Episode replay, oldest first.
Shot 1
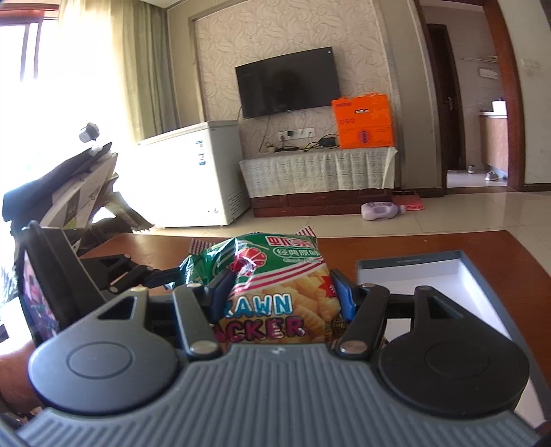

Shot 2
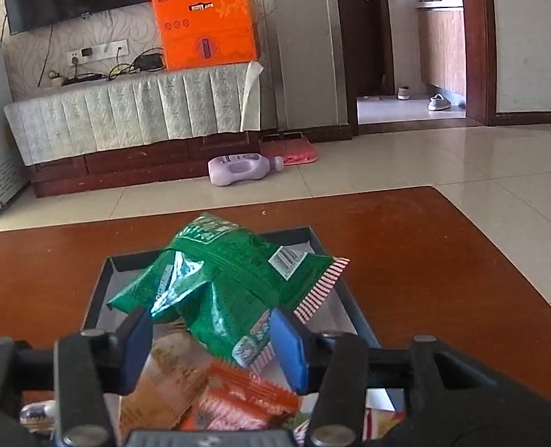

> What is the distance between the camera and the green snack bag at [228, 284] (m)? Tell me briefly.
Around 0.24m.
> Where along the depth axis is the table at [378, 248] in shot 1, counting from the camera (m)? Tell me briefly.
Looks like 0.47m.
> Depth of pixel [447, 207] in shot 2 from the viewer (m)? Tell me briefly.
Close to 0.45m.
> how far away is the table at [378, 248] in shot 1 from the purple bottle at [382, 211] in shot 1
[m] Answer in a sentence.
I get 1.38m.
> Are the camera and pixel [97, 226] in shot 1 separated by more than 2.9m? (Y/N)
N
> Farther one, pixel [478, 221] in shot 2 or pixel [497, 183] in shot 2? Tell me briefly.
Pixel [497, 183] in shot 2, by depth.
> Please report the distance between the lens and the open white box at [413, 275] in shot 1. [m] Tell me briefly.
About 0.34m from the camera.
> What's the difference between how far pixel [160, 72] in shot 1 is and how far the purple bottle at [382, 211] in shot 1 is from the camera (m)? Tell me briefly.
by 0.65m
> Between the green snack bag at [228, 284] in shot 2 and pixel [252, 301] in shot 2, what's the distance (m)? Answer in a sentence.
I get 0.02m.
